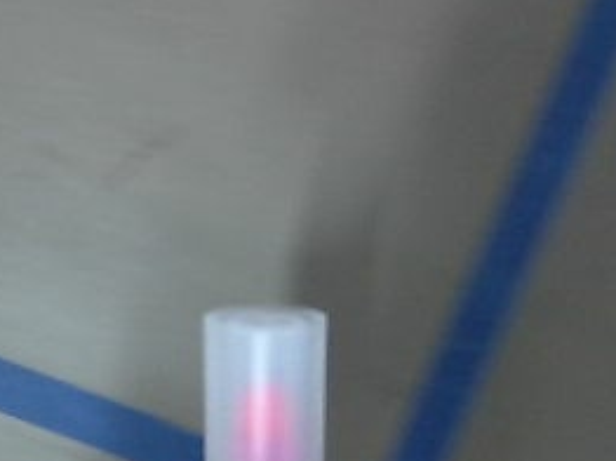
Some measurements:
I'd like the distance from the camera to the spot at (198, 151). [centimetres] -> 20.3 cm.
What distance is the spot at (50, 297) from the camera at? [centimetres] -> 20.5 cm.
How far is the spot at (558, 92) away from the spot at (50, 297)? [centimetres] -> 10.0 cm.
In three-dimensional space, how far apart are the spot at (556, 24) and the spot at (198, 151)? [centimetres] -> 6.7 cm.
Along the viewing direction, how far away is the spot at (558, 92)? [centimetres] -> 20.6 cm.
